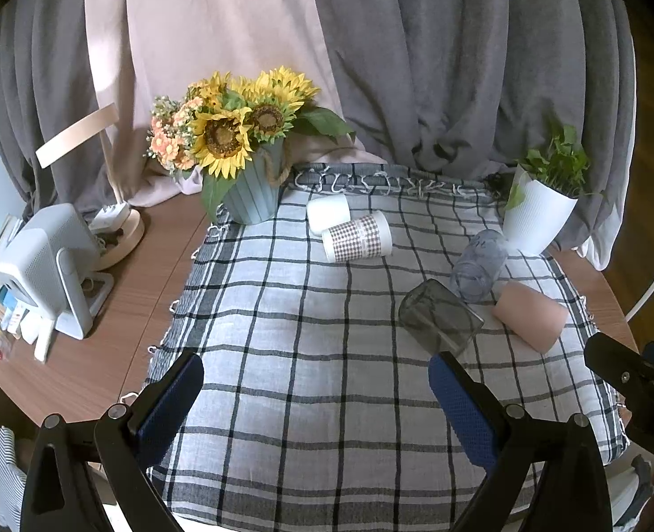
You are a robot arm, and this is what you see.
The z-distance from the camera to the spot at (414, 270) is 41.4 centimetres.
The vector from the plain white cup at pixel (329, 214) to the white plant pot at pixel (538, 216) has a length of 38.4 centimetres.
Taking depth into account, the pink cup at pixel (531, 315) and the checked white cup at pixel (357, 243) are 27.1 centimetres apart.
